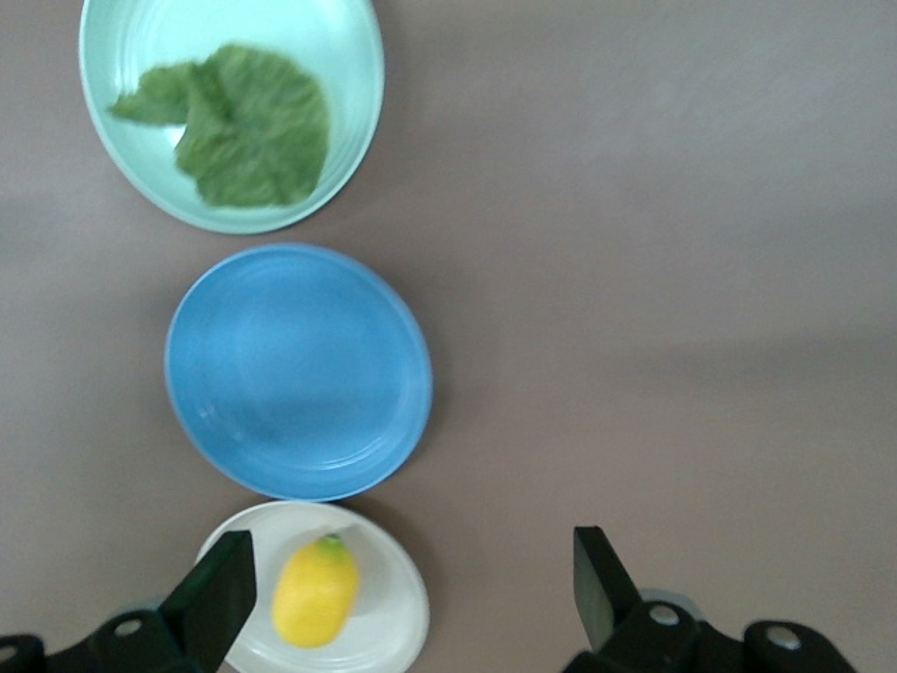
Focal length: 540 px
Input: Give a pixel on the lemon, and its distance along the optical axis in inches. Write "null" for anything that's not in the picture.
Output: (x=316, y=593), 15.5 in
